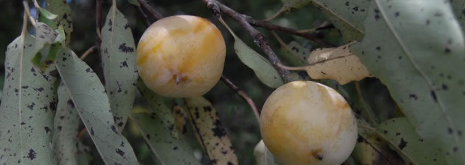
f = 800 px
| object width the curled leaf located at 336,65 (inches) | 0.6 |
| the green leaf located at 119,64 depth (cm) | 36.6 |
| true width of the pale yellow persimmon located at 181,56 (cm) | 3.9 |
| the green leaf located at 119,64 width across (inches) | 0.6 |
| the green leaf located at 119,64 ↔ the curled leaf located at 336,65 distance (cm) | 9.8 |
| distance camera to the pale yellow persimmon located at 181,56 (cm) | 34.7 |
